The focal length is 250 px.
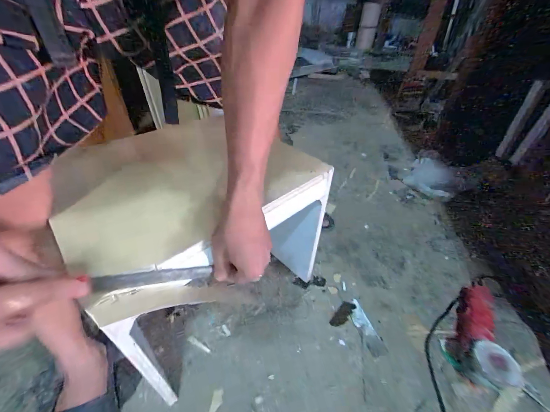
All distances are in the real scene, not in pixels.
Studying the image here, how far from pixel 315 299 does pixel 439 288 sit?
36.4 cm

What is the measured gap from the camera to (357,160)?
1.37 m

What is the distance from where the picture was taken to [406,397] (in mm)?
530

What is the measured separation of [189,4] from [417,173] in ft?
3.62

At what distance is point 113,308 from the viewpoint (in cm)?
28.6

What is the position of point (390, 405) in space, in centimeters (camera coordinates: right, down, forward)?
(24.4, 42.2, 52.8)

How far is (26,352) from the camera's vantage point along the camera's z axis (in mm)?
575

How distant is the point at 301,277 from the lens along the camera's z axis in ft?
2.47

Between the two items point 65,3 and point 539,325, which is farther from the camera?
point 539,325

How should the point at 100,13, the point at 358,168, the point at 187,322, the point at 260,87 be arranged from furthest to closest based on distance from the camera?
the point at 358,168
the point at 187,322
the point at 100,13
the point at 260,87

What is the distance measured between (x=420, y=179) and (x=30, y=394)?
1401 mm

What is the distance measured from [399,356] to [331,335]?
162mm

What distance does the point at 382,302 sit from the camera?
2.350 ft

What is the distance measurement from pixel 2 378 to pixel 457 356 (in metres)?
1.01

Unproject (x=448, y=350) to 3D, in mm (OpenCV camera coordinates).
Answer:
(410, 342, 591)

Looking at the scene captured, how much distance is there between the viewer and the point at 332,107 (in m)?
1.77

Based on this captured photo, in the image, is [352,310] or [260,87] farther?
[352,310]

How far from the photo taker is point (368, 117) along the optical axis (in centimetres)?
147.1

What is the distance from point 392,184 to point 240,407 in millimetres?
1037

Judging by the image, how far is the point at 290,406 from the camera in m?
0.51

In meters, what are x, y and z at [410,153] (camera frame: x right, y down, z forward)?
(0.684, -0.263, 1.257)

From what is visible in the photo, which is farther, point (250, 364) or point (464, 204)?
point (464, 204)

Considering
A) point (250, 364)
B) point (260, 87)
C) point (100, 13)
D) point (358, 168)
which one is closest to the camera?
point (260, 87)
